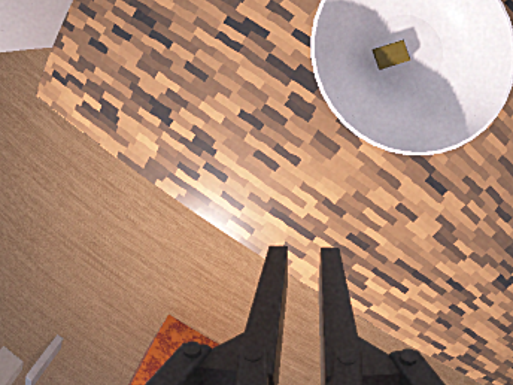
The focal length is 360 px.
How far should you strafe to line up with the block located at x=391, y=54 in centimetres?
Right: 7.9cm.

Is the block located at x=391, y=54 still farther away than 40cm along the line the tool tip is pointing?
No.

To line the hand up with the bowl located at x=437, y=42, how far left or right, and how far up or down in centimetres?
Right: 12.9cm and up: 9.9cm.

Which side of the fingers is pixel x=90, y=51 on, and how far over in centimetres?
Left: 25.5cm.

which way in the cam pic up or down so the jaws face the block located at x=391, y=54
Up.

In the picture from the camera on the wrist, what's the up/down difference between pixel x=90, y=51 and the gripper's direction line in centimetres?
Up: 10.7cm.

